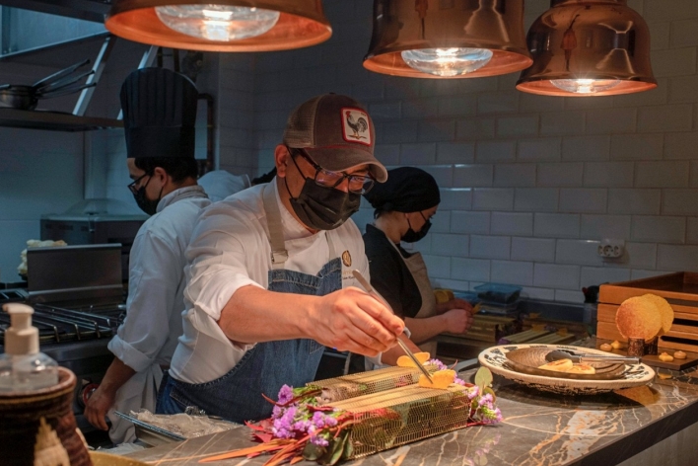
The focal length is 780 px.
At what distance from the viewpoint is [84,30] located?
4.59 m

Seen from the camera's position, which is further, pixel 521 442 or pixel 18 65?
pixel 18 65

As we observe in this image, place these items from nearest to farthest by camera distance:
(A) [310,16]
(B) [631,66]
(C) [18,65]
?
(A) [310,16] < (B) [631,66] < (C) [18,65]

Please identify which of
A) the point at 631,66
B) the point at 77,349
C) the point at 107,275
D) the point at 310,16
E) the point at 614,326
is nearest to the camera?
the point at 310,16

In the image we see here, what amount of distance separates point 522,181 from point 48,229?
3433mm

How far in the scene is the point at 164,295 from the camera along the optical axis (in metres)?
3.11

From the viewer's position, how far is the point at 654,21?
4298mm

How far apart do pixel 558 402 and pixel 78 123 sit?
10.1 feet

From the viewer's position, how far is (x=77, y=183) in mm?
6236

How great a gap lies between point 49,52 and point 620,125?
4071 mm

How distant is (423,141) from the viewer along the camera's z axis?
17.2ft

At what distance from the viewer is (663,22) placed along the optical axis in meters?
4.26

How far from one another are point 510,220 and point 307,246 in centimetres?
253

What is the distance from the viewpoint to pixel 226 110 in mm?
5972

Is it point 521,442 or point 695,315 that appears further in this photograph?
point 695,315

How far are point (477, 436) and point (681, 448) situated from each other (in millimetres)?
818

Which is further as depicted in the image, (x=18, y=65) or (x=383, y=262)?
(x=18, y=65)

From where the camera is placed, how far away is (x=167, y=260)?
10.2 ft

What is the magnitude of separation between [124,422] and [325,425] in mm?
1920

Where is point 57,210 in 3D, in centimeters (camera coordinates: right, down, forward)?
(-229, -17, 610)

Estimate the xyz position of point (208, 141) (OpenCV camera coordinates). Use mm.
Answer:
(-1075, -698, 5953)

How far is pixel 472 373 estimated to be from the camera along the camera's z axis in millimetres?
2346

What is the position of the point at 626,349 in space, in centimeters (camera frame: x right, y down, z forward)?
(98, 41, 275)
